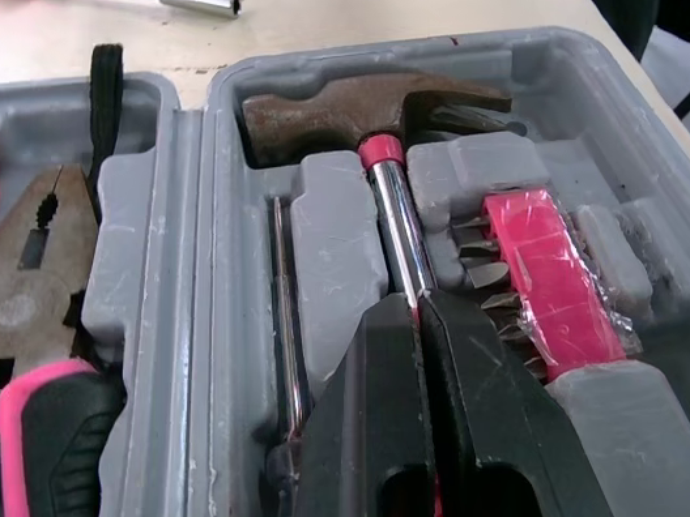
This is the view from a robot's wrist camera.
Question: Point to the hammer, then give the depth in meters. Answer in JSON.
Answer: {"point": [337, 118], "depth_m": 0.14}

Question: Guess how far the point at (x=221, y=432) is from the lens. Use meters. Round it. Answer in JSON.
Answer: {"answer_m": 0.09}

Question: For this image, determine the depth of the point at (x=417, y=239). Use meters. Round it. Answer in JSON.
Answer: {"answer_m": 0.12}

